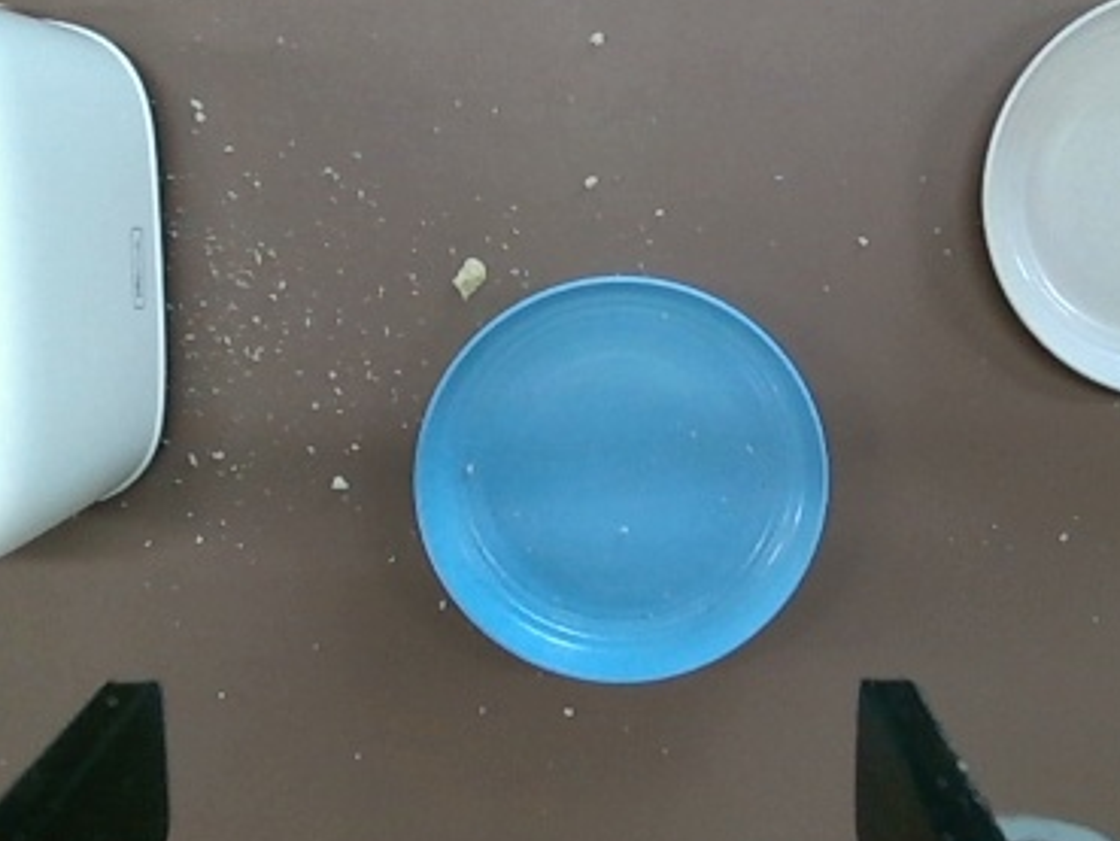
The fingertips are 420 mm off the table.
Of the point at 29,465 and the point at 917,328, the point at 917,328 is lower.
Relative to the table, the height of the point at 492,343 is 16 mm.
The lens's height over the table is 580 mm.
